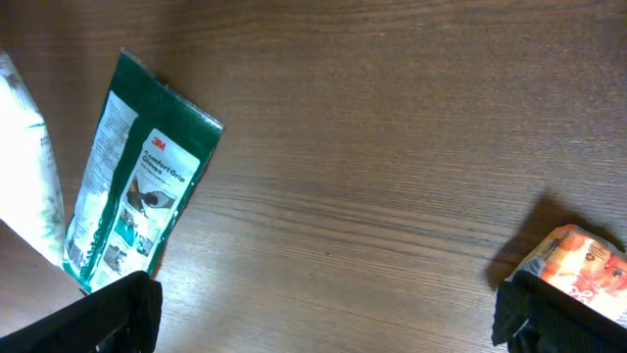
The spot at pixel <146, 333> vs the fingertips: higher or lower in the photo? Lower.
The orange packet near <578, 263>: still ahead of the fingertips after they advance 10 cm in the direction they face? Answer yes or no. No.
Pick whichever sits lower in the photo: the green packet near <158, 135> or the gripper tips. The gripper tips.
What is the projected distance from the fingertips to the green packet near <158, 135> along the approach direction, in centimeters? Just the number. 23.1
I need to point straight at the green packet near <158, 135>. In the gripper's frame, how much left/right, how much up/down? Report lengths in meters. 0.154 left, then 0.024 down
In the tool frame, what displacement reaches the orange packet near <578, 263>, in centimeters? 16.5 right, then 5.9 down, then 8.4 forward
